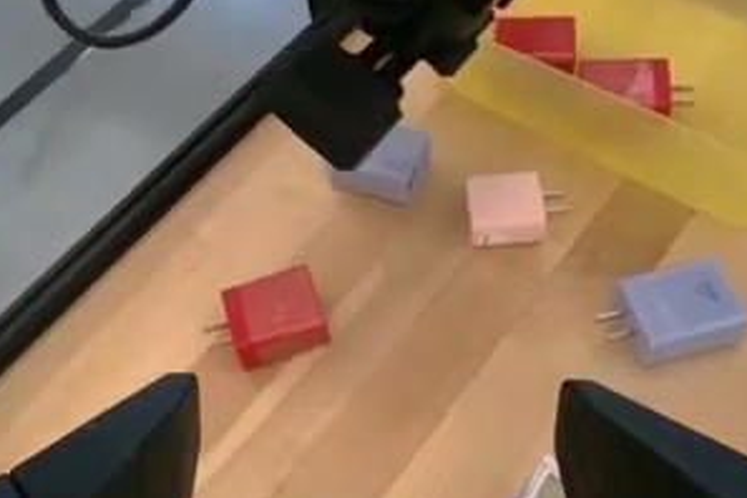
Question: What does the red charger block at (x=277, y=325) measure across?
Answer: 0.055 meters

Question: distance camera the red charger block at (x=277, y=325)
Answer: 0.468 meters

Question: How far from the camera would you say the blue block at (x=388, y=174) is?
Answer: 0.519 meters

